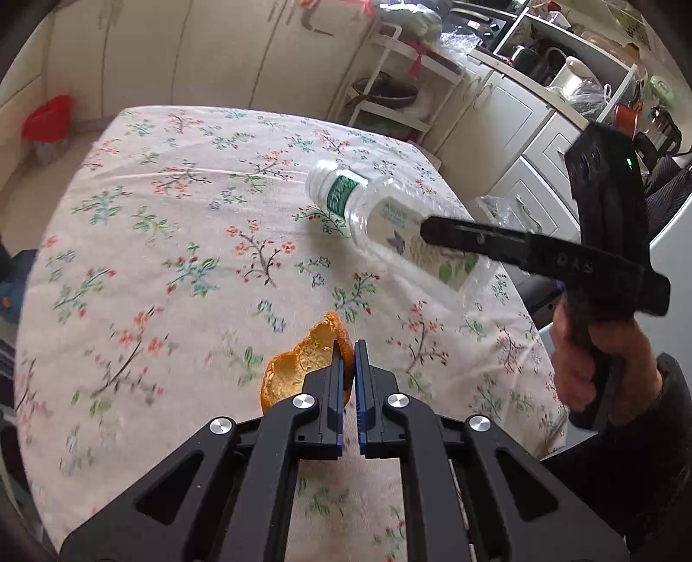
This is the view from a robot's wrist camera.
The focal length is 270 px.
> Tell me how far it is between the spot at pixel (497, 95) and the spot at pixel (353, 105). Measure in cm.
Approximately 54.3 cm
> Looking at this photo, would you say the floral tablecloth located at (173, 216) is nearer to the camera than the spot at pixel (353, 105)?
Yes
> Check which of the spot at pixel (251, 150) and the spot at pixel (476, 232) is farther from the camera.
The spot at pixel (251, 150)
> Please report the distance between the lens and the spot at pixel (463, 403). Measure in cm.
Approximately 17.3 cm
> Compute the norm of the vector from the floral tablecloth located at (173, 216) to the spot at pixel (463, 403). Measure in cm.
Approximately 26.1 cm
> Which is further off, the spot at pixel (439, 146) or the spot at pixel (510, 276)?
The spot at pixel (439, 146)
